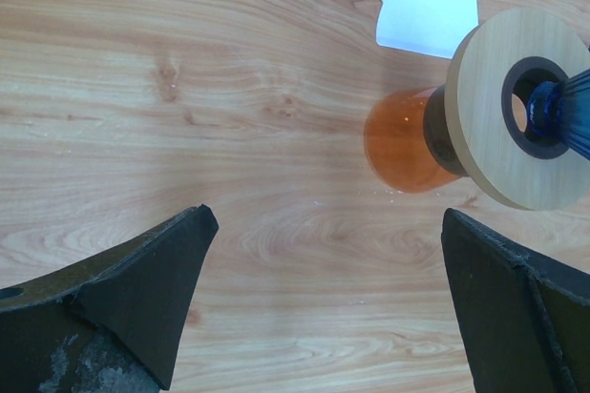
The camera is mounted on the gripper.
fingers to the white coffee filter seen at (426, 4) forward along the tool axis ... 11.2 inches
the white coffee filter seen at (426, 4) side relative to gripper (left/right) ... Right
